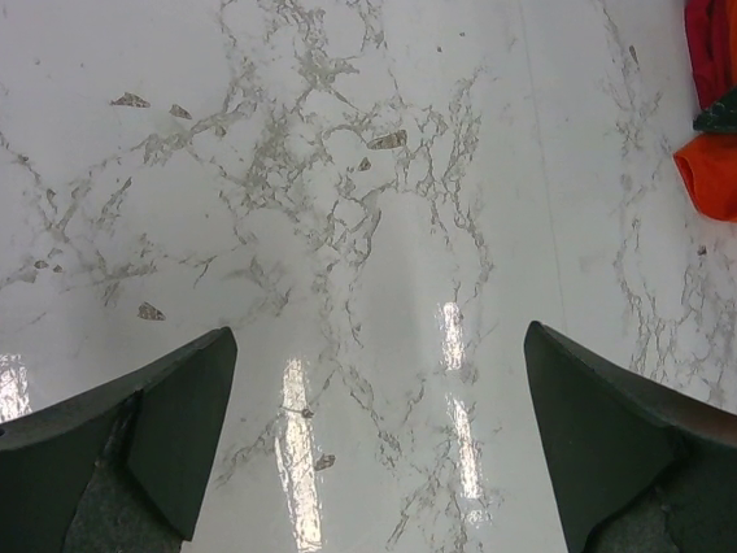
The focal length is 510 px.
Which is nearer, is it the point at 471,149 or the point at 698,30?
the point at 471,149

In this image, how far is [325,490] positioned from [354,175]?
0.15 m

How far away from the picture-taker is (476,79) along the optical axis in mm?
309

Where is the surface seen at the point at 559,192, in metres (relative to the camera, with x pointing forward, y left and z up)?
(0.328, -0.125, 0.055)

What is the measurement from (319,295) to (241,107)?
9.7 cm

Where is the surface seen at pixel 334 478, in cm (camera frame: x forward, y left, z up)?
(24.1, 1.6, -9.6)

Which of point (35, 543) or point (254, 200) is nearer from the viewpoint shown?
point (35, 543)

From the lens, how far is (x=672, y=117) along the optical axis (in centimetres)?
39.4

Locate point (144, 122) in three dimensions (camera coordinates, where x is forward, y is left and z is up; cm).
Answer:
(22.2, 9.7, 6.7)

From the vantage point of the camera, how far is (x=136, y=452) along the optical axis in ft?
0.30

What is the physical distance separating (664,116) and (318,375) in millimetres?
343

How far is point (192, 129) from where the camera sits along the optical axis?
0.23 metres

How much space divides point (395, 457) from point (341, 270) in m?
0.10

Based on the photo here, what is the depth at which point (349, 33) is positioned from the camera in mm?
273

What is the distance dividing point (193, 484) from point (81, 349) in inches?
4.41

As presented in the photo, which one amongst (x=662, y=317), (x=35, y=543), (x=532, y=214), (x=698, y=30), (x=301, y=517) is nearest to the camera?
(x=35, y=543)

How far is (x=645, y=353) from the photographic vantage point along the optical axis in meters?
0.35

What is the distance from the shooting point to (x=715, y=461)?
64 mm

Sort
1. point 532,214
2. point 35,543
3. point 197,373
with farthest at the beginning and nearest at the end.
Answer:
point 532,214 > point 197,373 > point 35,543

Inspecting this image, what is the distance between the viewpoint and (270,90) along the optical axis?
9.83 inches

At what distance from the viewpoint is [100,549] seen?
0.08m

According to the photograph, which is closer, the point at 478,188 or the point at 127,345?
the point at 127,345

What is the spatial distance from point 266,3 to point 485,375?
0.23 meters
